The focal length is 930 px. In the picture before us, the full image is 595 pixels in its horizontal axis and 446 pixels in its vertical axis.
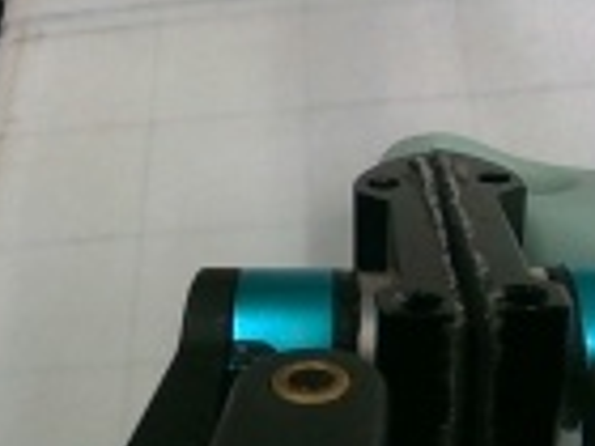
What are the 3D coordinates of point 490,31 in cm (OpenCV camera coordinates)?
(3.0, -2.9, 14.0)

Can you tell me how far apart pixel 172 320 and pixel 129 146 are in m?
0.030

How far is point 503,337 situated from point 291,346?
2.0 centimetres

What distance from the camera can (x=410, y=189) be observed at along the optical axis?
0.326ft

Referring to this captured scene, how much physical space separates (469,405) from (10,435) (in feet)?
0.207

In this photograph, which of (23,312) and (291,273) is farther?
(23,312)

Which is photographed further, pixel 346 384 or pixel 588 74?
pixel 588 74

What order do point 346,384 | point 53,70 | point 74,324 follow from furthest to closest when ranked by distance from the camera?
point 53,70 → point 74,324 → point 346,384

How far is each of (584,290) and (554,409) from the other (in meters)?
0.012

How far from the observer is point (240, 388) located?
71 millimetres

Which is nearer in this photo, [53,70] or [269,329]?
[269,329]

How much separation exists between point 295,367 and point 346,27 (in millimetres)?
84

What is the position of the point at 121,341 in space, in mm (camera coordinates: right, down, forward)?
(-23, 15, 121)

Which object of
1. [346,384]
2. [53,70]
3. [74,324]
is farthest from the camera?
[53,70]

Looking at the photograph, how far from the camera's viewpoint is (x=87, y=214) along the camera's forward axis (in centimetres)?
13.2

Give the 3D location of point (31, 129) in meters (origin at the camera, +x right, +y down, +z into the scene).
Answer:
(-0.040, -0.014, 0.142)

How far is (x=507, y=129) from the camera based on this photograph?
5.13 inches

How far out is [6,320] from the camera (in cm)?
12.5

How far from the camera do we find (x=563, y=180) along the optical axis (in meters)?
0.112

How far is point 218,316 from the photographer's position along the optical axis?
0.086m

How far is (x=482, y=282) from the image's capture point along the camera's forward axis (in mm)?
80

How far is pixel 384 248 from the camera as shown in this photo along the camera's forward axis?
0.099 m
